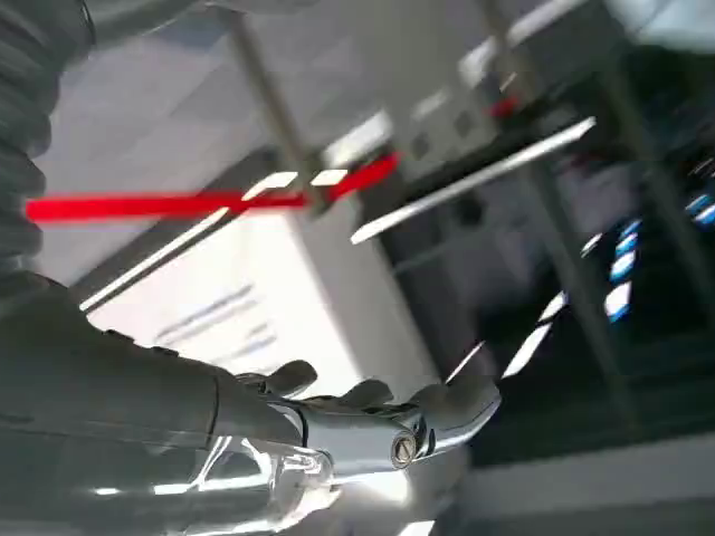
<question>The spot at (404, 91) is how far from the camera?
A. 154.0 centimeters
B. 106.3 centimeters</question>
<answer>B.</answer>
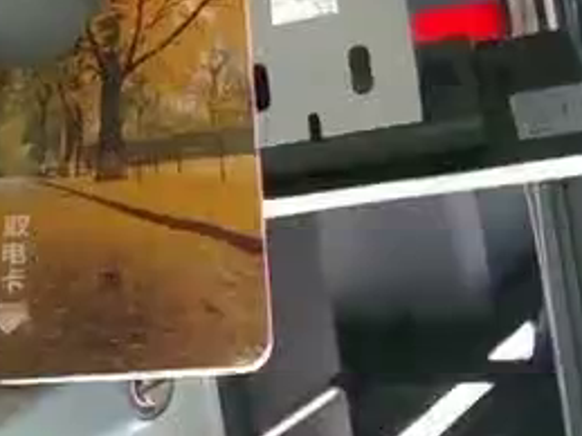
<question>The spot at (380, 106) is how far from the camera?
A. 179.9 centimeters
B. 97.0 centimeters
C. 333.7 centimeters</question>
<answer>B.</answer>
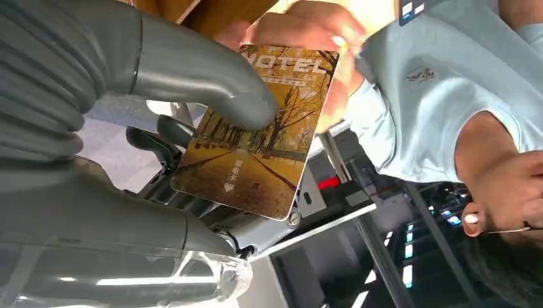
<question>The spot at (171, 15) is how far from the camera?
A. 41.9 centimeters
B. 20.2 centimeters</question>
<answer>B.</answer>
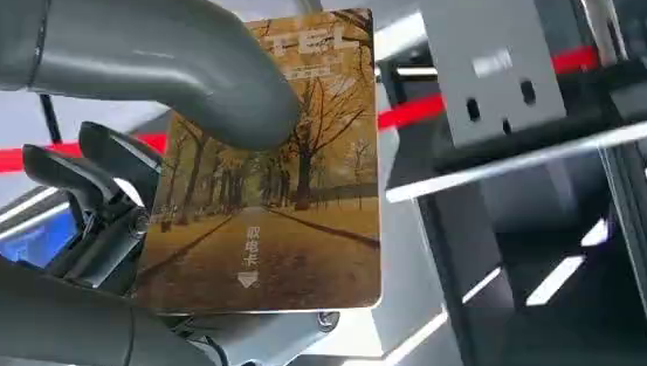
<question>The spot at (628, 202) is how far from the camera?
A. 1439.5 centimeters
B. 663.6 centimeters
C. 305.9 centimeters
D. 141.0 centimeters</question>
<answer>C.</answer>
